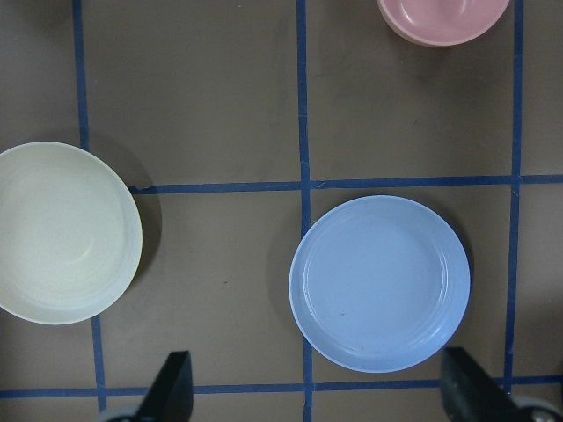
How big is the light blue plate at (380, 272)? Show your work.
Real size: about 19.9 cm
Edges: (289, 284), (469, 284)
Size in pixels = 469 - 289 = 180 px
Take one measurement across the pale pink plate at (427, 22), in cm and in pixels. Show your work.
Real size: about 10.6 cm
Edges: (387, 23), (494, 23)
Size in pixels = 494 - 387 = 107 px
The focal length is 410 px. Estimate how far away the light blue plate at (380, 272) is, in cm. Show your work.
Depth = focal length * real size / size in pixels = 410 * 19.9 / 180 = 45.3 cm
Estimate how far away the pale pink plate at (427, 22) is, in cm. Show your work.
Depth = focal length * real size / size in pixels = 410 * 10.6 / 107 = 40.6 cm
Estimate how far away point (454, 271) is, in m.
0.46
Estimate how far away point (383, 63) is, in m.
0.45
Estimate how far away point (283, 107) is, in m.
0.46
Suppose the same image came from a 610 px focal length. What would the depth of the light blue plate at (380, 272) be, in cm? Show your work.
Depth = focal length * real size / size in pixels = 610 * 19.9 / 180 = 67.4 cm
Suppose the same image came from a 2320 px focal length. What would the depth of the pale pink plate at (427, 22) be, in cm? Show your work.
Depth = focal length * real size / size in pixels = 2320 * 10.6 / 107 = 229.8 cm
